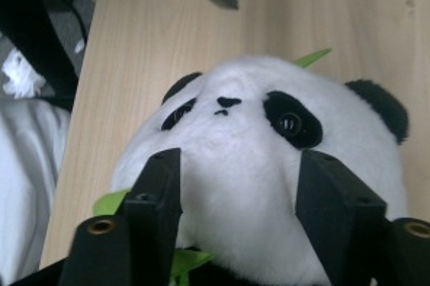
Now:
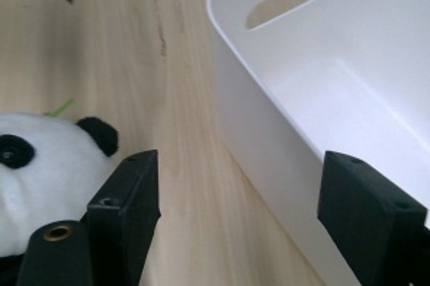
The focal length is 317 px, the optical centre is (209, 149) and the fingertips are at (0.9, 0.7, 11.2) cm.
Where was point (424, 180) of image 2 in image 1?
out of view
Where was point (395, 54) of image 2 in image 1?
out of view
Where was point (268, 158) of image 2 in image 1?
out of view
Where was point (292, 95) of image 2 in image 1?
out of view
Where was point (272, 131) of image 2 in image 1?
out of view
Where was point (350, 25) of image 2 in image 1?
out of view
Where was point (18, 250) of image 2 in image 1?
[301, 282]
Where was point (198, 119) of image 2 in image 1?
out of view
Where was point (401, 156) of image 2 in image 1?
out of view
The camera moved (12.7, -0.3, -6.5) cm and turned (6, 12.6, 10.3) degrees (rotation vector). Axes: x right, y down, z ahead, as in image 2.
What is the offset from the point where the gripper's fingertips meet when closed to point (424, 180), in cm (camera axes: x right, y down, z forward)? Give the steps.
Match in image 1: out of view, so can't triangulate
Depth ~ 27.6 cm
Right of the camera ~ 19.0 cm
Down from the camera ~ 2.8 cm
Offset = (right, down, depth) - fingertips = (19.0, 2.8, 27.6) - (0.9, 0.7, 11.2) = (18.1, 2.1, 16.4) cm
If I closed now, would that point be between the fingertips? no
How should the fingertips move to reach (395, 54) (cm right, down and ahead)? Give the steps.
Match in image 1: out of view, so can't triangulate
Depth ~ 28.1 cm
Right of the camera ~ 16.7 cm
Down from the camera ~ -8.5 cm
Offset = (right, down, depth) - fingertips = (16.7, -8.5, 28.1) - (0.9, 0.7, 11.2) = (15.8, -9.2, 16.9) cm
If I closed now, would that point be between the fingertips? no
